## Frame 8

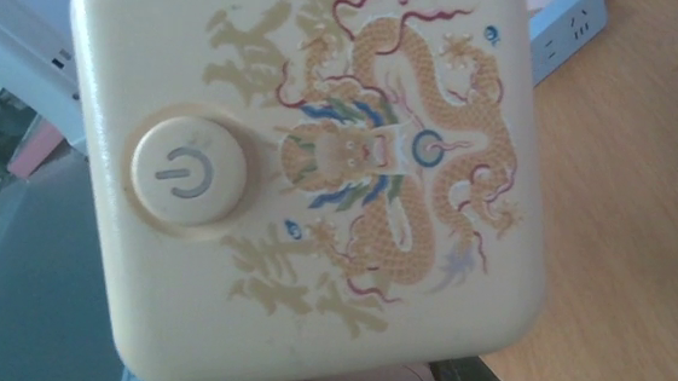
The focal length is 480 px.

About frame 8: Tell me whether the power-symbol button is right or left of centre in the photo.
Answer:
left
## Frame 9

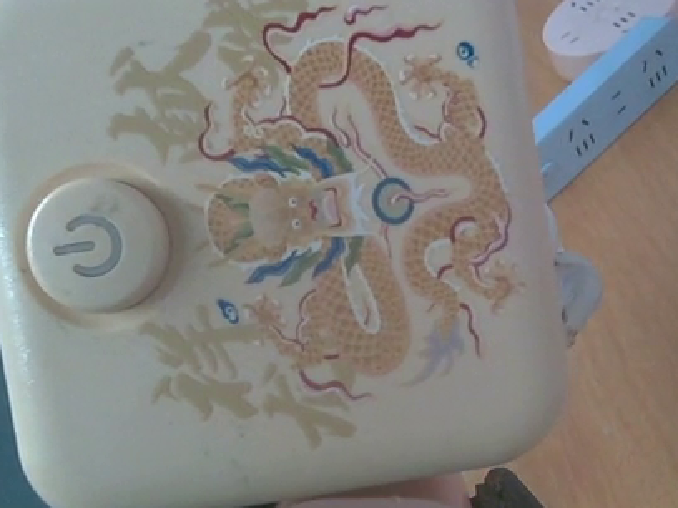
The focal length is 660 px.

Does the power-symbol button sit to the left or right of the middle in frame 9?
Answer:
left
